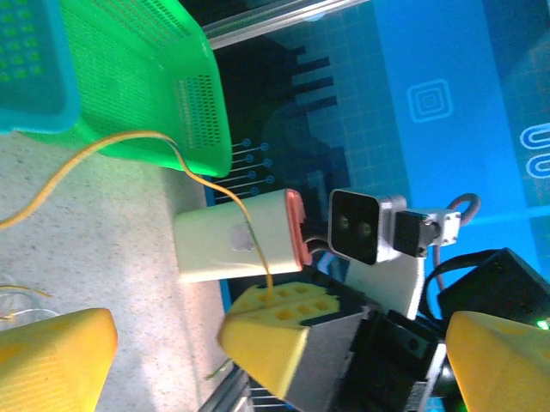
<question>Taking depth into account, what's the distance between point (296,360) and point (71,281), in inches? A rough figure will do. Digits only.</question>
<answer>12</answer>
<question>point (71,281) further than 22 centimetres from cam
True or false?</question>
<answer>true</answer>
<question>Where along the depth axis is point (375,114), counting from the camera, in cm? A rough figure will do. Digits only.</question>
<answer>67</answer>
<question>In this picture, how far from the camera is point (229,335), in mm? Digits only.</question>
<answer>153</answer>
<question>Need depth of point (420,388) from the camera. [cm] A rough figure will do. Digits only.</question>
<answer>16</answer>
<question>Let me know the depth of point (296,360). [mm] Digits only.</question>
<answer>149</answer>
